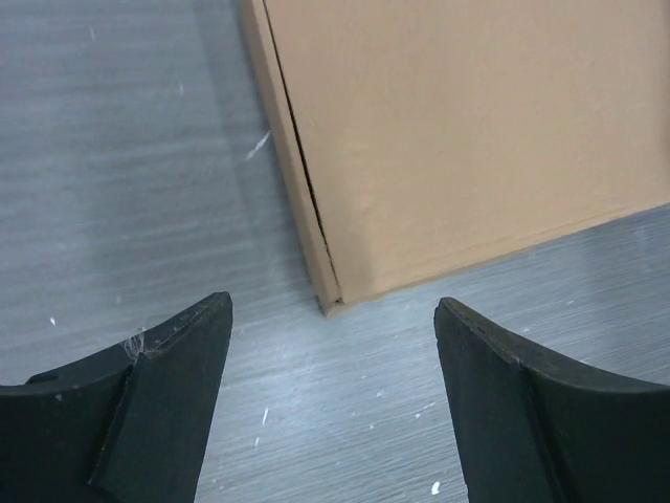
**Question:** How far is the box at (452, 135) from where the fingertips are?
**Answer:** 127 millimeters

